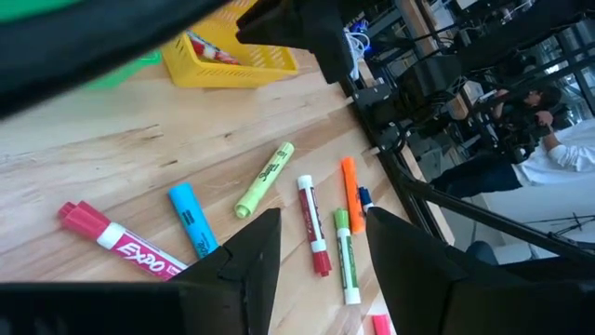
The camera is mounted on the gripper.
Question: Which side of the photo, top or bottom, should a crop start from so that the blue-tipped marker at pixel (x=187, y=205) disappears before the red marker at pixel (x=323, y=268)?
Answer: top

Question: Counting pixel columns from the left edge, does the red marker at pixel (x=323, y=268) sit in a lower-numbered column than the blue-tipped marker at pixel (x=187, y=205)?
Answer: no

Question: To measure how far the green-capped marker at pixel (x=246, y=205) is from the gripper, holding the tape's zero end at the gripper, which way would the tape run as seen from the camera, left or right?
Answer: left

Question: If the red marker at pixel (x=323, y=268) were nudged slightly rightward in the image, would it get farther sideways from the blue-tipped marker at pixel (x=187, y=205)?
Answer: yes

